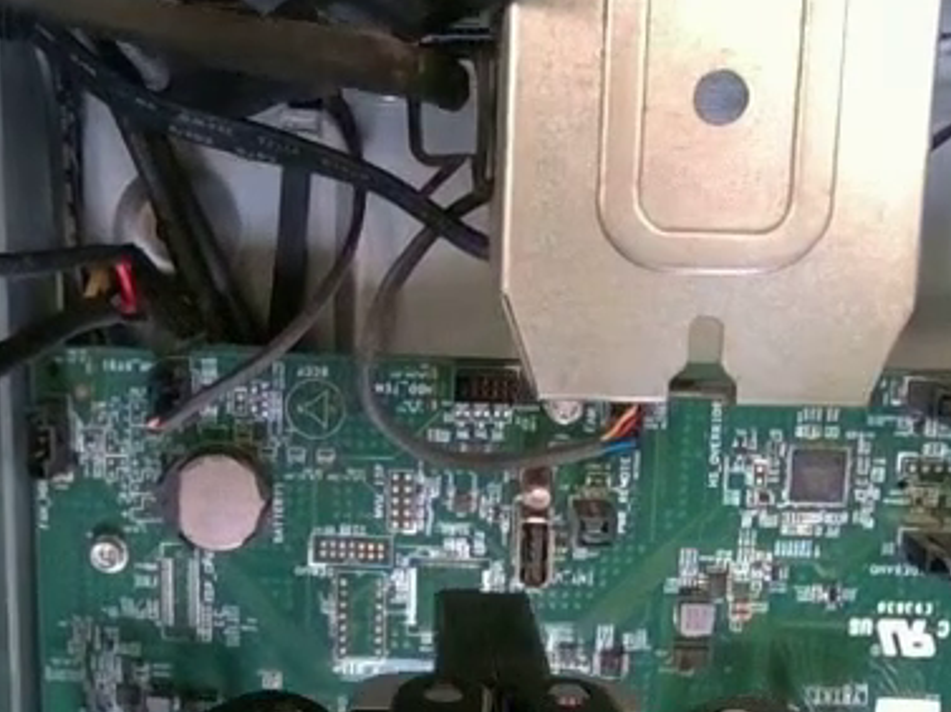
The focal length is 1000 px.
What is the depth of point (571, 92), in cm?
11.2
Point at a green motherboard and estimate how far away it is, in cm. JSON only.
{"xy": [821, 559], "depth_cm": 20.1}
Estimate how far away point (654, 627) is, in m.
0.205
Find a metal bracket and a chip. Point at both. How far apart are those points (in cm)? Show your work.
Metal bracket: at (720, 77), depth ≈ 11.1 cm
Chip: at (816, 483), depth ≈ 19.9 cm
Offset in the image plane ≈ 7.5 cm
Depth offset = 19.9 - 11.1 = 8.8 cm
Distance = √(offset in the image plane² + depth offset²) = √(7.5² + 8.8²) = 11.6 cm
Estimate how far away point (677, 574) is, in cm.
20.3
